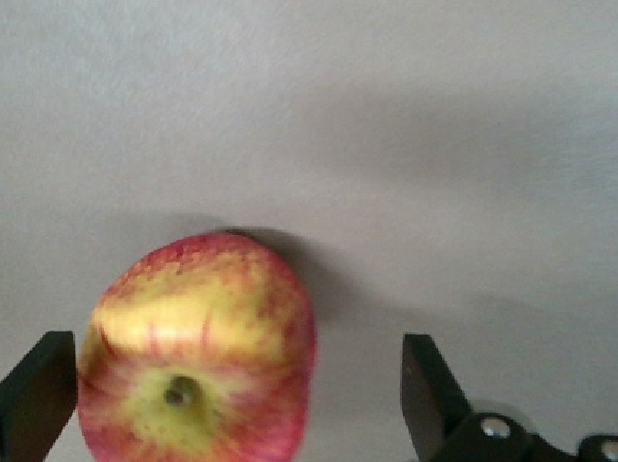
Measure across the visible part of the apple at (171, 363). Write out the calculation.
True size ≈ 6.4 cm
Edges: (78, 363), (314, 363)
Size in the image = 314 − 78 = 236 px
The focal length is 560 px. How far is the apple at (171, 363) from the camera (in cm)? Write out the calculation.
Distance from the camera = focal length × true size ÷ size in the image = 560 × 6.4 ÷ 236 = 15.2 cm
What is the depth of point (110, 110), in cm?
20.2
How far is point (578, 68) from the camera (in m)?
0.179
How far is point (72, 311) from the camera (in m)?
0.213
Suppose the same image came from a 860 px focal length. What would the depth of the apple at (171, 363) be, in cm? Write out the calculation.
Distance from the camera = focal length × true size ÷ size in the image = 860 × 6.4 ÷ 236 = 23.3 cm
